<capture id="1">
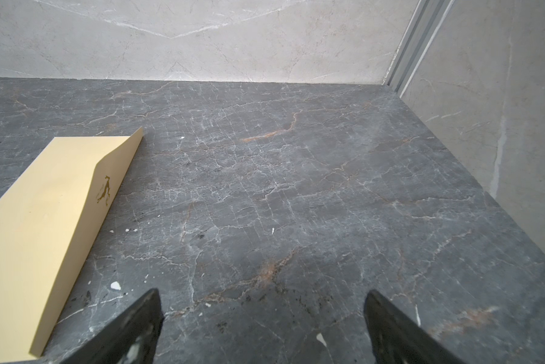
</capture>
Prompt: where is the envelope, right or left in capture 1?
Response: left

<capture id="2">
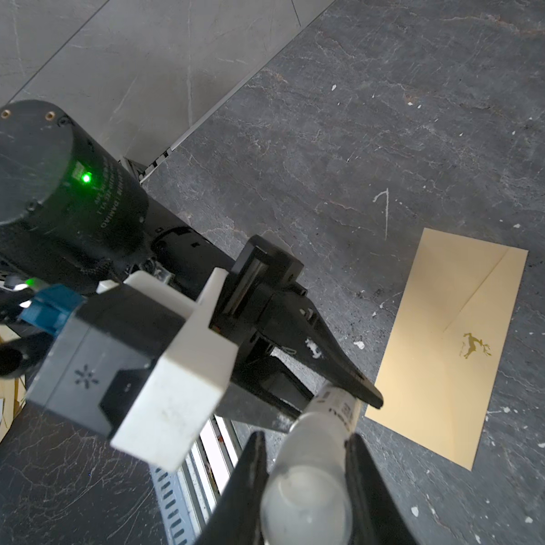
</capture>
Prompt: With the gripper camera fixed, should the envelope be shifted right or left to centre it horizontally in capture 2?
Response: left

